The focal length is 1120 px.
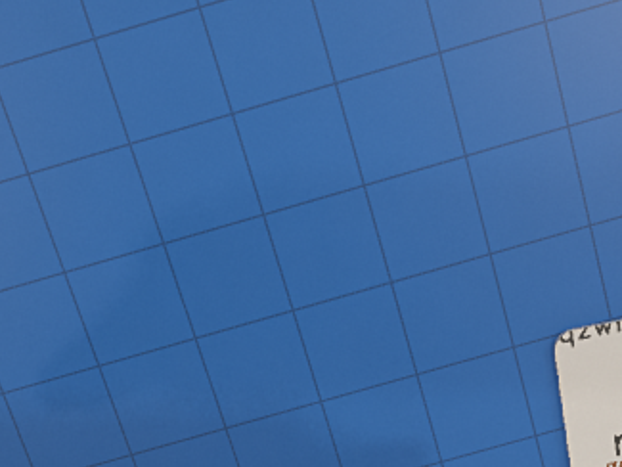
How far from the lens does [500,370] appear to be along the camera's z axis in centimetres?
17.6

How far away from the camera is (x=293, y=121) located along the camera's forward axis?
6.54 inches

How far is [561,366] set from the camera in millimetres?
175

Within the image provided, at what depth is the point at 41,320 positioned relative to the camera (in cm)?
17.2

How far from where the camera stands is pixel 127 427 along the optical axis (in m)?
0.18

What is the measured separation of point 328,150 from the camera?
0.549ft
